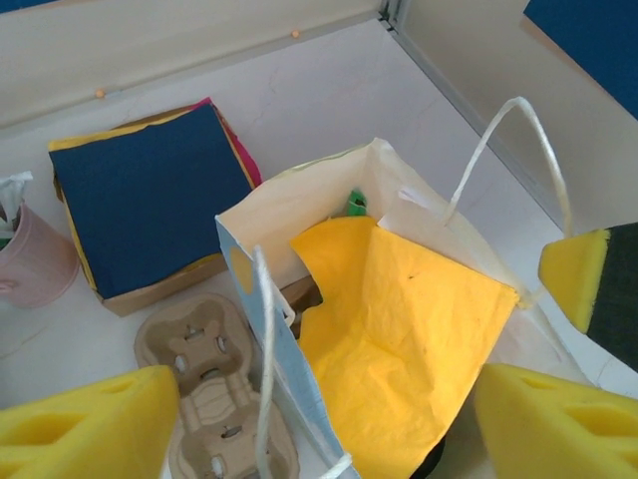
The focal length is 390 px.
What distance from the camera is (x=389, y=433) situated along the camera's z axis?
0.237 m

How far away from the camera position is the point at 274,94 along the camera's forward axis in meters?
0.600

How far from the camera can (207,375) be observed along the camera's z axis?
419 mm

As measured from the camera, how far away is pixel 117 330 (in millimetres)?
436

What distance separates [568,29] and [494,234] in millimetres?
273

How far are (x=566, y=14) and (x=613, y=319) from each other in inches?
20.71

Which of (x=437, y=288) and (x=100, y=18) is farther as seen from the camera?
(x=100, y=18)

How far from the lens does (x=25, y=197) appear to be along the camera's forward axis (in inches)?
19.48

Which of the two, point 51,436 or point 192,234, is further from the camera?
point 192,234

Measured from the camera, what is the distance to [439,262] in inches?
9.63

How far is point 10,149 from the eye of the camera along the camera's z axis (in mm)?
523

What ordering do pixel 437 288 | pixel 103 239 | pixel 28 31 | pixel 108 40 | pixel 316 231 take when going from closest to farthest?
pixel 437 288, pixel 316 231, pixel 103 239, pixel 28 31, pixel 108 40

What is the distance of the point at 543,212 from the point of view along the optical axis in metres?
0.554

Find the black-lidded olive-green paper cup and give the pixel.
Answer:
(431, 465)

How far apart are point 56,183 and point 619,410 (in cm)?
52.7

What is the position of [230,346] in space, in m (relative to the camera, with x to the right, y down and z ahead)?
(-0.092, 0.111, 0.405)

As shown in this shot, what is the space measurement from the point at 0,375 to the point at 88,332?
3.53 inches

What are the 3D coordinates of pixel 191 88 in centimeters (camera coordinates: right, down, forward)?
(-19.5, -22.9, 59.3)
